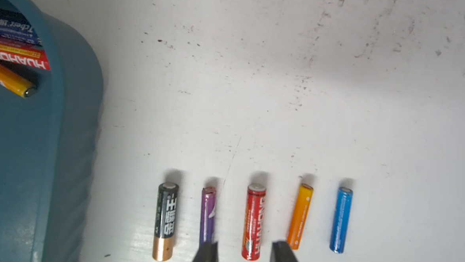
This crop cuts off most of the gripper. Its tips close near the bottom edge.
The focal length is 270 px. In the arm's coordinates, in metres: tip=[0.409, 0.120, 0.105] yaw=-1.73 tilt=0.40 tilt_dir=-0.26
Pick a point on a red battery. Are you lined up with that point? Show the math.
Red battery: at (256, 190)
Where the gripper would land: (233, 171)
Offset right in the image ≈ 0.017 m
Offset up in the image ≈ -0.009 m
Image right, in the arm's axes = (cos(yaw), sin(yaw)) = (cos(-1.73), sin(-1.73)) = (-0.159, -0.987)
Image up, in the arm's axes = (-sin(yaw), cos(yaw)) = (0.987, -0.159)
Move = offset right × image right + offset up × image up = 0.017 × (-0.159, -0.987) + (-0.009) × (0.987, -0.159) = (-0.012, -0.015) m
Goal = tip + move = (0.409, 0.120) + (-0.012, -0.015) = (0.397, 0.105) m
Distance to move = √((-0.012)² + (-0.015)²) = 0.019 m
Lined up (within 0.02 m)? 0.019 < 0.02, so yes
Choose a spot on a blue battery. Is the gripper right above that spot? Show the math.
Blue battery: at (344, 192)
Where the gripper would land: (233, 171)
Offset right in the image ≈ 0.079 m
Offset up in the image ≈ -0.013 m
Image right, in the arm's axes = (cos(yaw), sin(yaw)) = (cos(-1.73), sin(-1.73)) = (-0.159, -0.987)
Image up, in the arm's axes = (-sin(yaw), cos(yaw)) = (0.987, -0.159)
Move = offset right × image right + offset up × image up = 0.079 × (-0.159, -0.987) + (-0.013) × (0.987, -0.159) = (-0.025, -0.076) m
Goal = tip + move = (0.409, 0.120) + (-0.025, -0.076) = (0.384, 0.044) m
Distance to move = √((-0.025)² + (-0.076)²) = 0.080 m
Lined up (within 0.02 m)? 0.080 ≥ 0.02, so no
